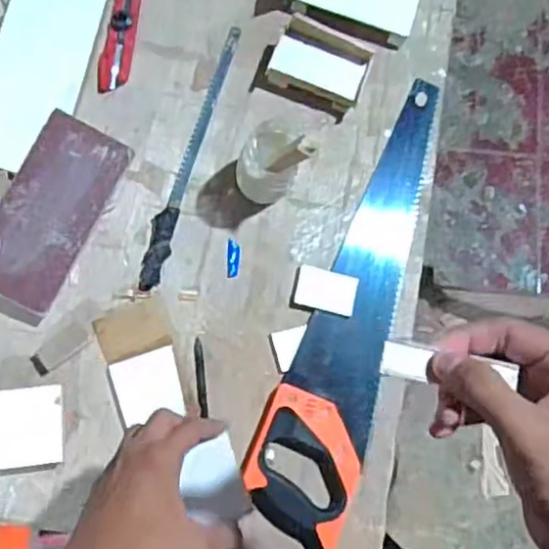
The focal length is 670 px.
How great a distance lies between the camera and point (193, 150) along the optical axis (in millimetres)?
748

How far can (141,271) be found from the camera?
2.351 ft

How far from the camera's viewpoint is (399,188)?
765mm

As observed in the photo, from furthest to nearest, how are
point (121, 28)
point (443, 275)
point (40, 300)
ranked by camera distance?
point (443, 275), point (121, 28), point (40, 300)

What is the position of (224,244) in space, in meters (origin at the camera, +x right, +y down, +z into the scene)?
(-0.054, -0.033, 0.734)

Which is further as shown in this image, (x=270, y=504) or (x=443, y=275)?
(x=443, y=275)

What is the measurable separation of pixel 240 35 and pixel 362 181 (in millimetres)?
218

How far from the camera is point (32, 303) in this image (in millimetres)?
673

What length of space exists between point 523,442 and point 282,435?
399mm

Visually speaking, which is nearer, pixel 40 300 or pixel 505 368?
pixel 505 368

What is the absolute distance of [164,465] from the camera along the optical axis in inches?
19.59

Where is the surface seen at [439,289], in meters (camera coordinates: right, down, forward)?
(0.337, 0.030, 1.360)

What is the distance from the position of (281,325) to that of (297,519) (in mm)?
198

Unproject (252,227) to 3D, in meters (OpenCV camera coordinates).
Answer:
(-0.023, -0.052, 0.739)

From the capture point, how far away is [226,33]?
2.529 feet

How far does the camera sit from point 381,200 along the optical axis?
2.491 feet

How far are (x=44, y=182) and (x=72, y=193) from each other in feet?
0.10

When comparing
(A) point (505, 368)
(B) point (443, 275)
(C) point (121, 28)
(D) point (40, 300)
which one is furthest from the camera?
(B) point (443, 275)

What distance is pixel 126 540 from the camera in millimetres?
457

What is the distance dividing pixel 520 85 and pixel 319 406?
3.295 feet

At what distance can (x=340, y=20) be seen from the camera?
0.78 m

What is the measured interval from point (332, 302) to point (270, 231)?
4.08 inches

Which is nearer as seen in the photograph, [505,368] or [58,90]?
[505,368]
